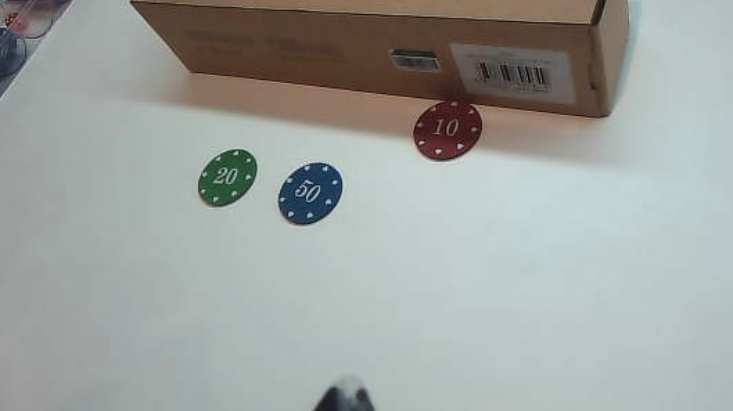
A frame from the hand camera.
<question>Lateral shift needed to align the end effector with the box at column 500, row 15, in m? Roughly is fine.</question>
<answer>Right: 0.05 m</answer>
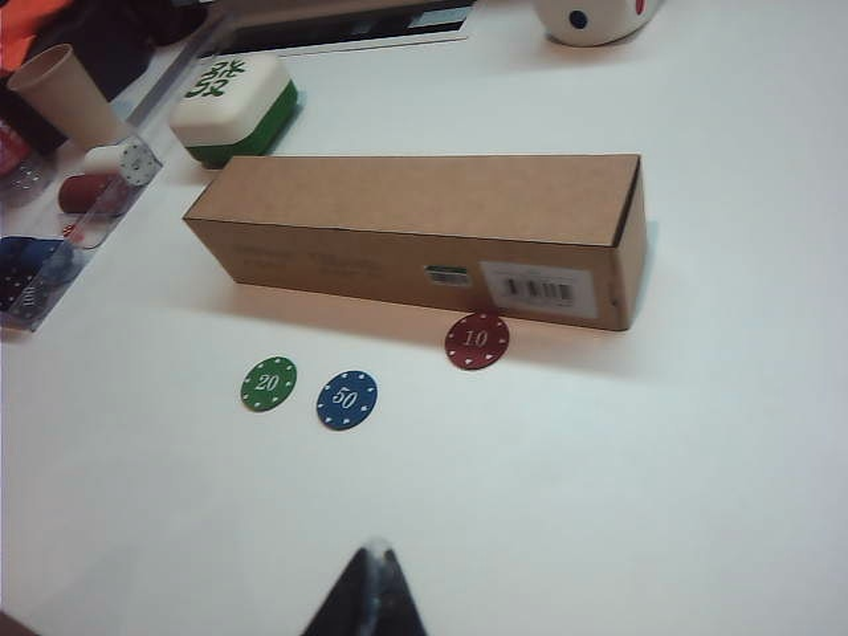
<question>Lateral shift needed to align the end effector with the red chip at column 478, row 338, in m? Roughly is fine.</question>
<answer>Right: 0.03 m</answer>
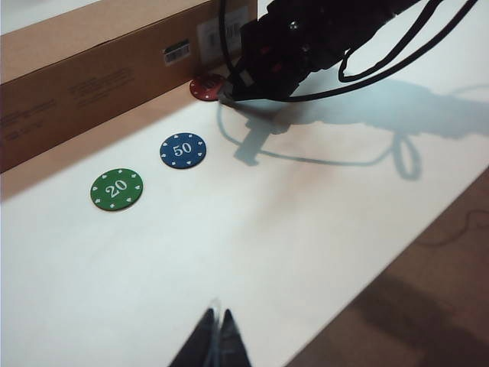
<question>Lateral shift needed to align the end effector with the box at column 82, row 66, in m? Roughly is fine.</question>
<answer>Left: 0.12 m</answer>
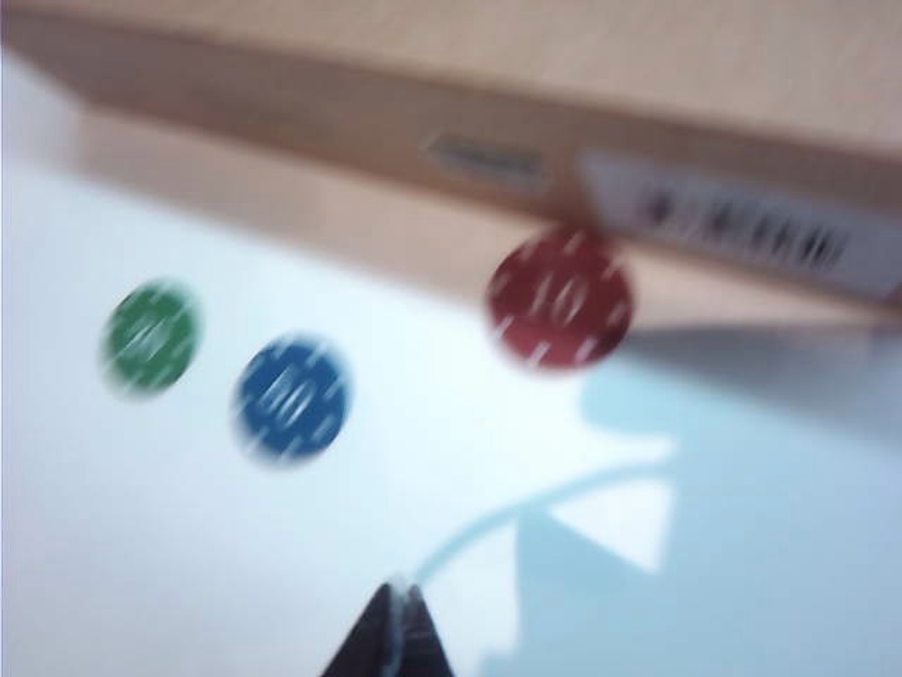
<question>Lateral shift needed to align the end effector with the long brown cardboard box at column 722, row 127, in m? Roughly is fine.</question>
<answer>Right: 0.05 m</answer>
